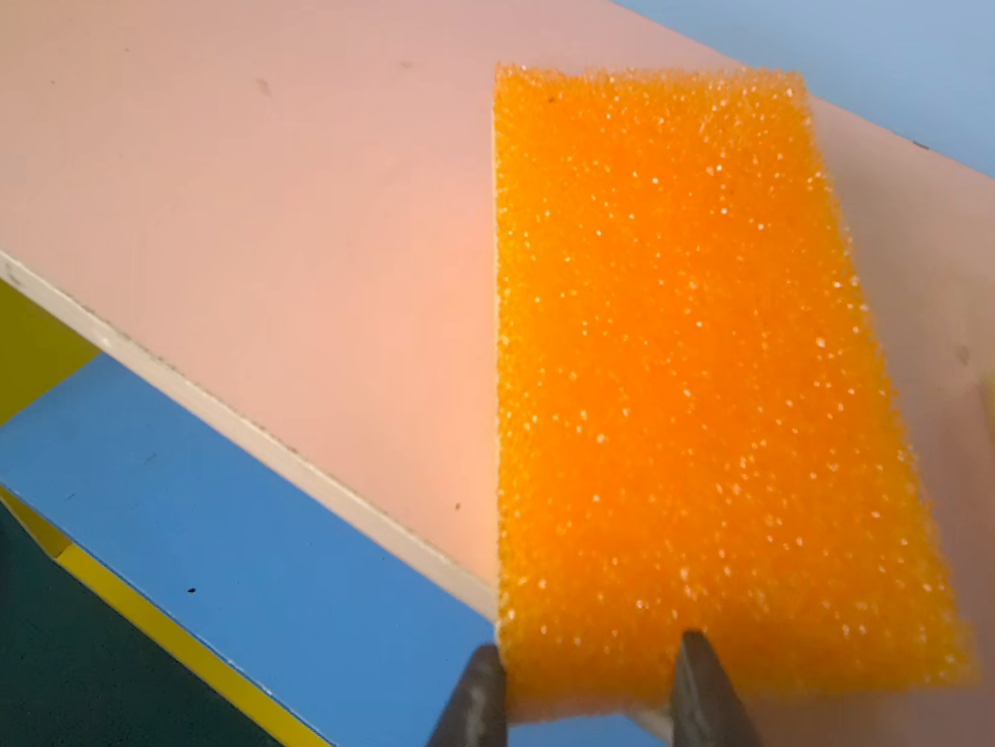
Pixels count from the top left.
Check whether the orange-topped sponge at pixel 708,478 measures more than 15 centimetres from side to side. (yes/no) Answer: no
what length is the orange-topped sponge at pixel 708,478
Spell it out. Answer: thirteen centimetres
the depth at the orange-topped sponge at pixel 708,478? Spell it out. Answer: eleven centimetres
